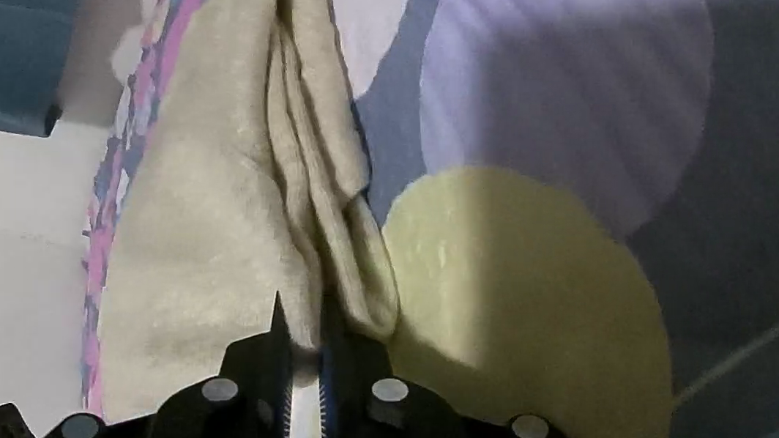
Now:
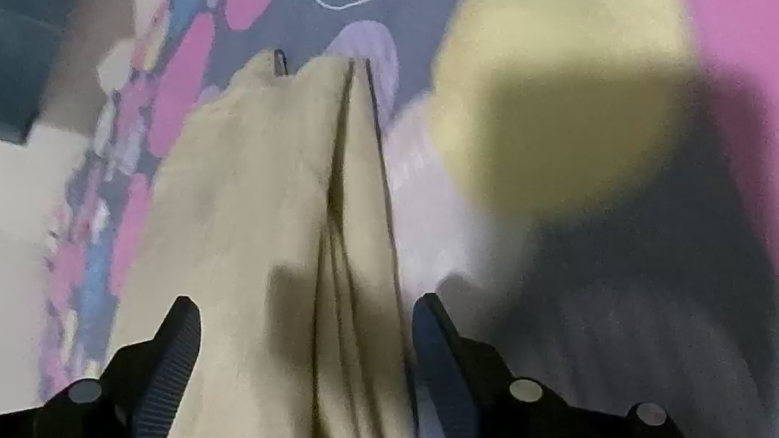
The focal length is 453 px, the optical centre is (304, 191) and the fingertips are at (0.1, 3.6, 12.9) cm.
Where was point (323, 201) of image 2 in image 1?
[272, 5]
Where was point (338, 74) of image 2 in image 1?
out of view
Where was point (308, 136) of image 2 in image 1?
out of view
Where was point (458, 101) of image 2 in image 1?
out of view
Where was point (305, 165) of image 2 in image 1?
out of view
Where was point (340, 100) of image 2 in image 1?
out of view
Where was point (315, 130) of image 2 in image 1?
out of view
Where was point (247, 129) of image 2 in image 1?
[219, 1]
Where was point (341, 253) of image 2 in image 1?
[286, 46]
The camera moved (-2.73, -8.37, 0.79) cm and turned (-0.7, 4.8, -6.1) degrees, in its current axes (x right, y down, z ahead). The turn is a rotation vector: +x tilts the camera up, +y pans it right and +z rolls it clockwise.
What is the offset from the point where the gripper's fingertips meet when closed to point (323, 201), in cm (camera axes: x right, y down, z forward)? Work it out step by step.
Match in image 1: (272, 5)
Lens distortion: small
Corrected for the turn = (272, 5) rotated by (0.7, -4.8, 6.1) degrees = (254, -7)
Shift in y = -7 - 201 = -208 px
Pixels from centre = -7 - 191 = -198 px
Depth = (focal length * move down - pixels from centre * move ahead) / shift = (453 * (-8.37) - (-198) * 0.79) / (-208) = (-3791.61 - (-156.42)) / (-208) = -3635.19 / (-208) = 17.5 cm
Right of the camera = (x - centre x) * depth / focal length = (323 - 304) * 17.5 / 453 = 0.7 cm
Down from the camera = (y - centre y) * depth / focal length = (201 - 191) * 17.5 / 453 = 0.4 cm
From the fingertips = (right, down, depth) - fingertips = (0.7, 0.4, 17.5) - (0.1, 3.6, 12.9) = (0.6, -3.2, 4.6) cm
Would the fingertips close on that exact spot? no
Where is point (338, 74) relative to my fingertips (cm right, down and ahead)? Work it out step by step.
Match in image 1: out of view, so can't triangulate
Depth: about 19.9 cm
Right of the camera: about 1.5 cm
Down from the camera: about -5.3 cm
From the fingertips = (right, down, depth) - fingertips = (1.5, -5.3, 19.9) - (0.1, 3.6, 12.9) = (1.4, -8.9, 7.0) cm
Would the fingertips close on that exact spot? no
